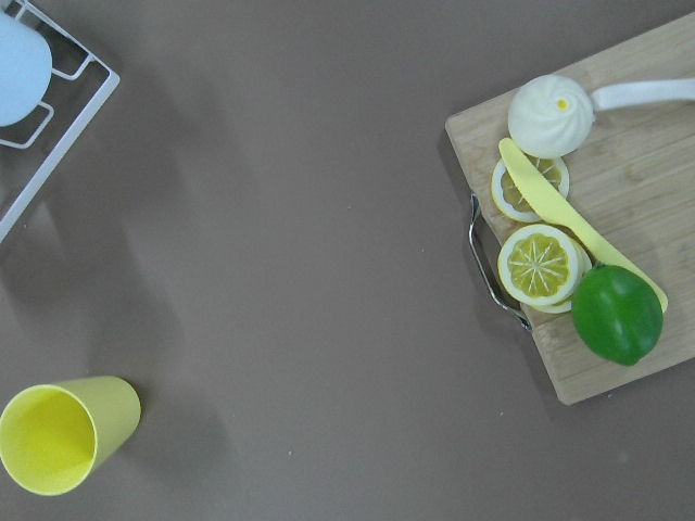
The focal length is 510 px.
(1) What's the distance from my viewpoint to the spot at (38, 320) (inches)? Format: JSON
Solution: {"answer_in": 17.2}
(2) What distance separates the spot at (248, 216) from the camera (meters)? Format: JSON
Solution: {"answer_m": 0.423}
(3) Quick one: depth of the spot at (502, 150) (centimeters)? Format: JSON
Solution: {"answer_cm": 38.3}
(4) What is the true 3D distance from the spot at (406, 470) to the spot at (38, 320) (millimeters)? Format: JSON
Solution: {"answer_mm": 337}
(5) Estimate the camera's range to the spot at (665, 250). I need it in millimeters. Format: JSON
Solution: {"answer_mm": 376}
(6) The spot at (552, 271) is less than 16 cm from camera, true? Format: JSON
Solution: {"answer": false}
